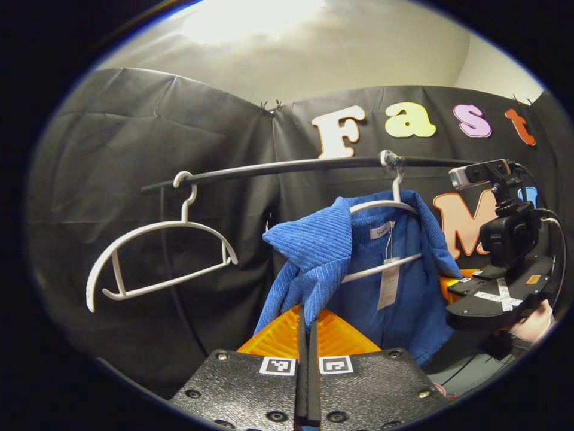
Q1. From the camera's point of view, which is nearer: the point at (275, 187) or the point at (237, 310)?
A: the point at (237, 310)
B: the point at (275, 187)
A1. A

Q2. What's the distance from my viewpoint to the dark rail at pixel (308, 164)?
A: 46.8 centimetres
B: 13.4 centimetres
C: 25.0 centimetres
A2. C

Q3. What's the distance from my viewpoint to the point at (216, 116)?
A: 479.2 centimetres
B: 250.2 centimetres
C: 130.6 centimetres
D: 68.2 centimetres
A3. D

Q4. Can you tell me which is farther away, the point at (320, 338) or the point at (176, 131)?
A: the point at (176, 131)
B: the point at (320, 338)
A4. A

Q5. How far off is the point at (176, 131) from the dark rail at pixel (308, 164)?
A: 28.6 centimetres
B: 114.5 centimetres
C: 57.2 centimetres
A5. C

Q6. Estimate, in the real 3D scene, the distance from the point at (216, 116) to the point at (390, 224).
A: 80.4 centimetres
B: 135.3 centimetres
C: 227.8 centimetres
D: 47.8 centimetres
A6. A

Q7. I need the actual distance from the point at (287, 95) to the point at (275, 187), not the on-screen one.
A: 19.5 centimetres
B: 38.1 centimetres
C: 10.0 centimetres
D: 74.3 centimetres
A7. D

